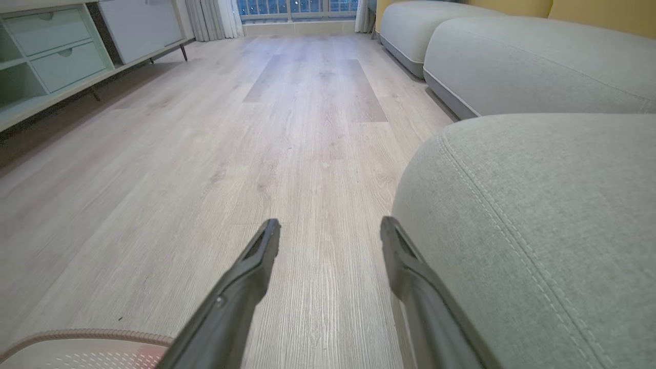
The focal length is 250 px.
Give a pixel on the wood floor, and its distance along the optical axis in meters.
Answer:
(308,127), 1.157 meters

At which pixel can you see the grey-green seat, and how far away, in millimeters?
(553, 215), 195 millimeters

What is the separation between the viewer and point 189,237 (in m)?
0.67

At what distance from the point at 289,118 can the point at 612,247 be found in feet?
3.97

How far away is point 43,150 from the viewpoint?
1.08 metres

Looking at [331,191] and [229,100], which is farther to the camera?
[229,100]

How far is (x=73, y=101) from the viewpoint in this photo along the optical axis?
1595 millimetres

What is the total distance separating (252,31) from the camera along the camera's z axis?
3316mm

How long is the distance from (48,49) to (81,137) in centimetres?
40.0

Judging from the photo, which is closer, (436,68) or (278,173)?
(278,173)

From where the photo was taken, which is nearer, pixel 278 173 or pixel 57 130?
pixel 278 173

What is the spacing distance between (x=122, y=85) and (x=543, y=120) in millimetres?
2404

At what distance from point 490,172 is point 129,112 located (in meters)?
1.73

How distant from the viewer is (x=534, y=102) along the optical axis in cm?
66.7

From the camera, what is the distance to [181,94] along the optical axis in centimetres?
159.7

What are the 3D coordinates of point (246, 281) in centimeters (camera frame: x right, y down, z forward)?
(-2.8, 3.4, 8.9)

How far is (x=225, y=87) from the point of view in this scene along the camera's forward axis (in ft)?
5.49

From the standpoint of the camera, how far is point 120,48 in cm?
147.0

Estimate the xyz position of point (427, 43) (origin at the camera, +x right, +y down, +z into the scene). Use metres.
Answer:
(0.577, -0.813, 1.449)
